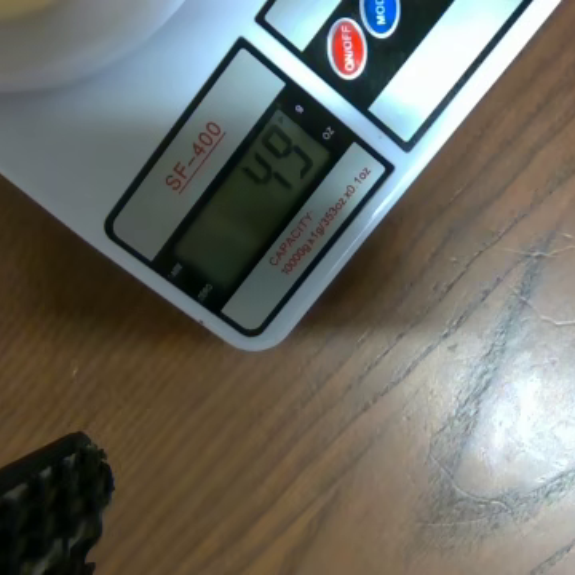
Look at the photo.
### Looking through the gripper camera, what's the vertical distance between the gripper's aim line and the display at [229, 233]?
up: 1.9 centimetres

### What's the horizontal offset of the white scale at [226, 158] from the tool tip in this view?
left: 3.6 centimetres

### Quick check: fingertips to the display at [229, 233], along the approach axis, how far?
7.4 centimetres

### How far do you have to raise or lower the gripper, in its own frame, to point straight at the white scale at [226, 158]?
up: 4.0 centimetres

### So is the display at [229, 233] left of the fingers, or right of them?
left

